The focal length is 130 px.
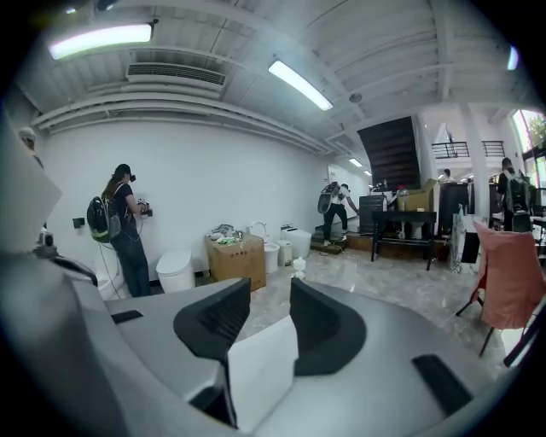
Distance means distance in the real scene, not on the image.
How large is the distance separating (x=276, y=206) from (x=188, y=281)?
2.050 m

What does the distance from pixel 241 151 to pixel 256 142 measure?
0.429m

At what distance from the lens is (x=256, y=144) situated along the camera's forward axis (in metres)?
2.407

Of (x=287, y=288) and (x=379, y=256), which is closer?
(x=287, y=288)

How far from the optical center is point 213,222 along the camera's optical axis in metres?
1.948

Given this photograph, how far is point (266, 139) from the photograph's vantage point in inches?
100.52

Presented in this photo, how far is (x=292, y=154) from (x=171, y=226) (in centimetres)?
292.5

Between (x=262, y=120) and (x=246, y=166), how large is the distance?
35.33 inches

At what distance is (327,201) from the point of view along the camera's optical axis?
2635mm

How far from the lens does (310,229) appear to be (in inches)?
134.89

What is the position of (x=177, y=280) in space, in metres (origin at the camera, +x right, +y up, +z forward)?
(-0.963, -0.644, 1.042)

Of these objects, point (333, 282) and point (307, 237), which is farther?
point (307, 237)

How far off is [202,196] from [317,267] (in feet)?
7.062

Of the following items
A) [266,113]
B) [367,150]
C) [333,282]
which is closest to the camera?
[333,282]

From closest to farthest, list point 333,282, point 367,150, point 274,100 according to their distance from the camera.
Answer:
point 333,282, point 274,100, point 367,150

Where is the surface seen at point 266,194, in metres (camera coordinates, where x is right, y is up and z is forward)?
(-0.145, 0.444, 2.556)

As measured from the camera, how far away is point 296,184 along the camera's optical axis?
308.8cm

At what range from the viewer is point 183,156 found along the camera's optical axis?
1640 millimetres

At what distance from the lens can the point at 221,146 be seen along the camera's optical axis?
1989mm

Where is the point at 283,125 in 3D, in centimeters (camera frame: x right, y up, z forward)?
(18.9, 174.3, 218.8)

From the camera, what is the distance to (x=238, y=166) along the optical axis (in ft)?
7.189

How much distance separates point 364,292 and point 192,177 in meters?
2.792

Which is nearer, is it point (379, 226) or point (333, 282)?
point (333, 282)
